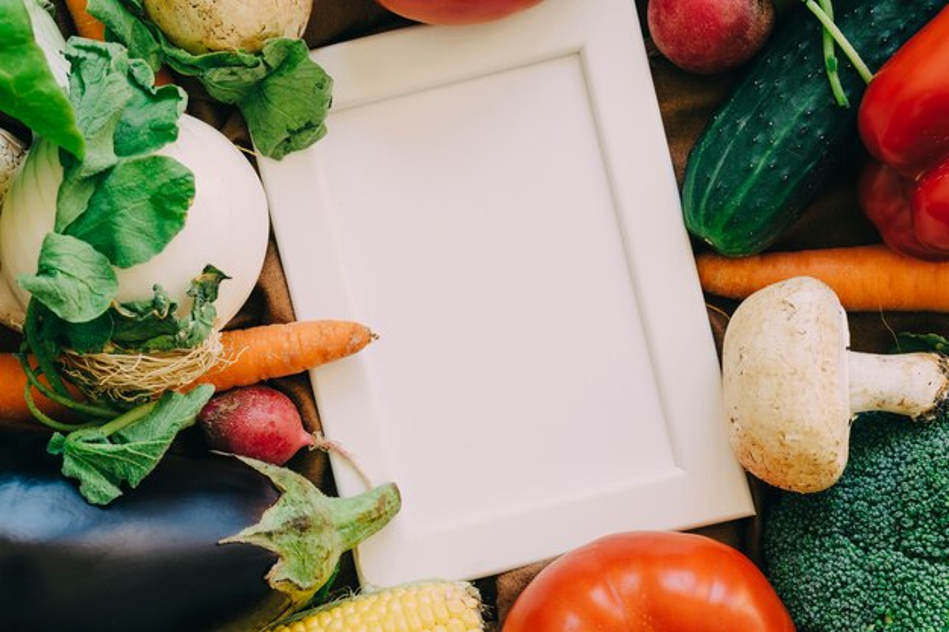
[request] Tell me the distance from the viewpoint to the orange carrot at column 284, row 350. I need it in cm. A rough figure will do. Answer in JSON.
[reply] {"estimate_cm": 54}
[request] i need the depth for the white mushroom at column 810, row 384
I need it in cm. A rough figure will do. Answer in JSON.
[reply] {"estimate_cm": 51}
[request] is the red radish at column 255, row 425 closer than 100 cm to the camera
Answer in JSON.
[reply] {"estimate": true}
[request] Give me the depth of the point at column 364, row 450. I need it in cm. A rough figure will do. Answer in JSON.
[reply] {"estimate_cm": 56}
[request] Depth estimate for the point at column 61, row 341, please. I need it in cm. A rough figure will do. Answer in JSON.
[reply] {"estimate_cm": 50}
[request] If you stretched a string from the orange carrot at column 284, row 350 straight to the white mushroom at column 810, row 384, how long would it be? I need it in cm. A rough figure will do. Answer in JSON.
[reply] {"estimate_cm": 17}
